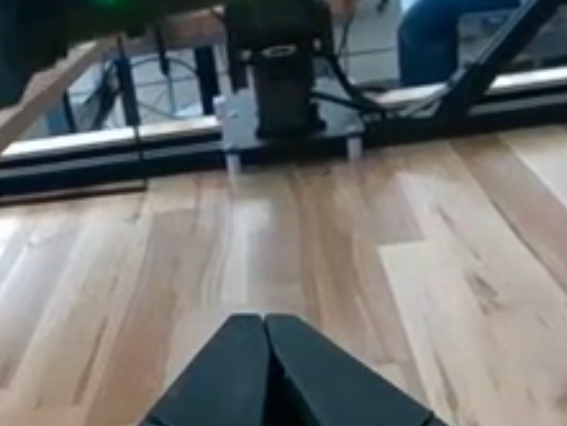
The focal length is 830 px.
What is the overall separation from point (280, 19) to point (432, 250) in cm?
25.8

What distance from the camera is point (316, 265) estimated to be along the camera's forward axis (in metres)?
0.557

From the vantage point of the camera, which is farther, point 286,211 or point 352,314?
point 286,211

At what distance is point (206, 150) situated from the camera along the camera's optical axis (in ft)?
2.527

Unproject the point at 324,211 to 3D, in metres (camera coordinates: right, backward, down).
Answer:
(0.029, -0.641, -0.001)

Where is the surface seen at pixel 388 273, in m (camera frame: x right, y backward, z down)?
(0.064, -0.534, 0.038)

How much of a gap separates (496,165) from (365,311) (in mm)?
247

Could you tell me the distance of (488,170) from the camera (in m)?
0.680

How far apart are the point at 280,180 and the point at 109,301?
8.77 inches

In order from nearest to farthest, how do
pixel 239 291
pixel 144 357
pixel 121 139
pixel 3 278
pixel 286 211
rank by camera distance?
pixel 144 357 → pixel 239 291 → pixel 3 278 → pixel 286 211 → pixel 121 139

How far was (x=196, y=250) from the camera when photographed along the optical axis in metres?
0.602

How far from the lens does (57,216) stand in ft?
2.295

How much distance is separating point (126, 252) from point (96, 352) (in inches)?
5.46

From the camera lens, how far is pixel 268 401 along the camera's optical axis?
0.273 ft

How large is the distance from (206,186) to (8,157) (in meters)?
0.220

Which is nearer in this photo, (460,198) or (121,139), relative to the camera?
(460,198)

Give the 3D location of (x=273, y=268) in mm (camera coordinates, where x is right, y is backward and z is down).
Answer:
(-9, -561, 37)

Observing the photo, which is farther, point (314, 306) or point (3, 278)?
point (3, 278)

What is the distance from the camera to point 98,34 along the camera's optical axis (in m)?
0.403

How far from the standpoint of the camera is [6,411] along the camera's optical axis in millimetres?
434

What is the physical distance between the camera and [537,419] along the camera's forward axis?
0.386m

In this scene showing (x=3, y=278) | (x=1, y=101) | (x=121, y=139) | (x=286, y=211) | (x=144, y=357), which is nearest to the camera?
(x=1, y=101)

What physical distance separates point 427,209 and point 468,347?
192mm
